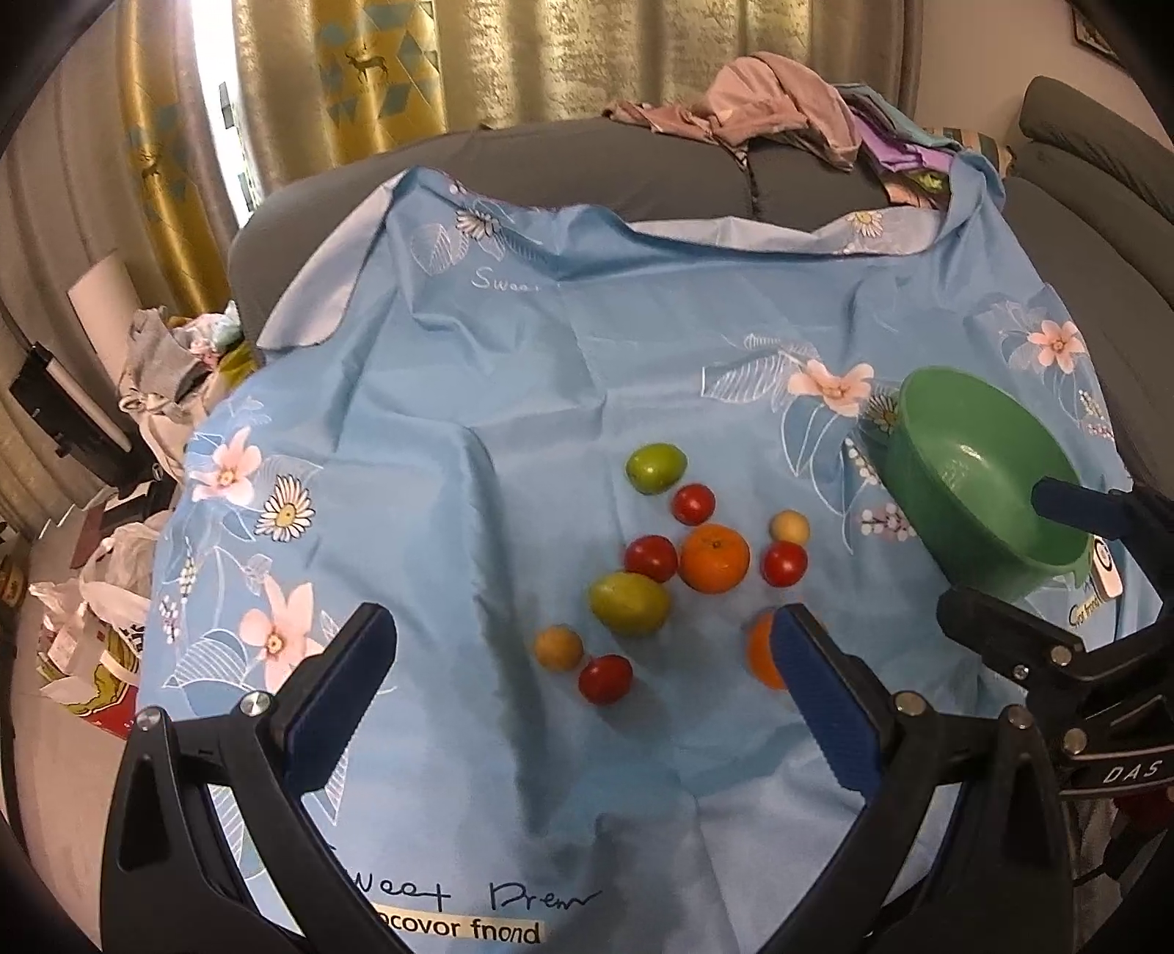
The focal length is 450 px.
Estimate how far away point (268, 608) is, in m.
0.250
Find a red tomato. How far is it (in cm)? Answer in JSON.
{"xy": [605, 680], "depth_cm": 21.4}
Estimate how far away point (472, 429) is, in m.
0.319
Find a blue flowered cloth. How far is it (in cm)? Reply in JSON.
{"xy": [467, 376], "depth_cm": 39.9}
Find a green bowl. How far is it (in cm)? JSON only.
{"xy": [968, 455], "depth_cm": 30.5}
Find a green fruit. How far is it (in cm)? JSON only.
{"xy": [629, 604], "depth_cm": 23.3}
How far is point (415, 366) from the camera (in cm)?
41.4
